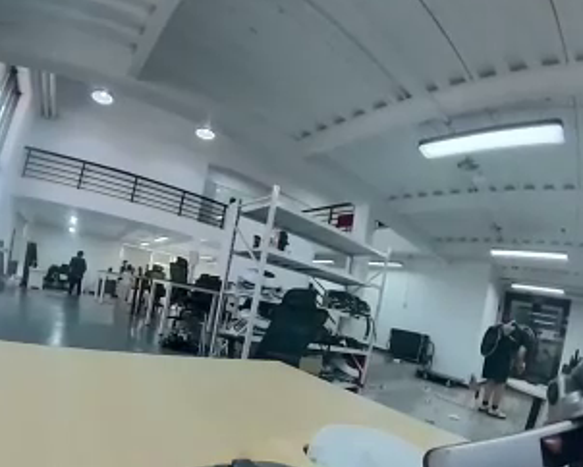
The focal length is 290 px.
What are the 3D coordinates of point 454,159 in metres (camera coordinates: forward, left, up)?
(3.198, -1.751, 0.861)

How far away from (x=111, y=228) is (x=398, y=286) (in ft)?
18.377

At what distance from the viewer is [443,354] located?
5422 millimetres

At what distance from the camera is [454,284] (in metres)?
5.658

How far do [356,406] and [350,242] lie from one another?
276.4 cm

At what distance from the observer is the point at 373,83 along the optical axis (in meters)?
2.452

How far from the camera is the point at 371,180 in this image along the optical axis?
13.559 feet

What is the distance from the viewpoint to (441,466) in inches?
6.02

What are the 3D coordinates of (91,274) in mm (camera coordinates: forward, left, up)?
(4275, 3392, -539)

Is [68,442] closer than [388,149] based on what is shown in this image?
Yes

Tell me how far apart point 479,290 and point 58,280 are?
7.739 metres

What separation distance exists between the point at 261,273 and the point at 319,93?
1.668 metres

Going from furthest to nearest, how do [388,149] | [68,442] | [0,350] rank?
[388,149]
[0,350]
[68,442]

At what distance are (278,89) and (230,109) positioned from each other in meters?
0.528

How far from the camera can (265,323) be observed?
253.1 cm

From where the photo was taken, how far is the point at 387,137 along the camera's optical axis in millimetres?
3137

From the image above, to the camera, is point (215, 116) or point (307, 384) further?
point (215, 116)

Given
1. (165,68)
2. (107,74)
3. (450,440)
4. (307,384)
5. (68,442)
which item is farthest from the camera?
(165,68)

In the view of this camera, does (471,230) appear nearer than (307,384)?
No

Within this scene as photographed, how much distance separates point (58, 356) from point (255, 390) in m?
0.476

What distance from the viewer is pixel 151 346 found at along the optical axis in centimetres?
252.7

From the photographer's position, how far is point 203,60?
7.764ft

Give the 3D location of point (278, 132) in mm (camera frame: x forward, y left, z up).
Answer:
(3322, 116, 1113)
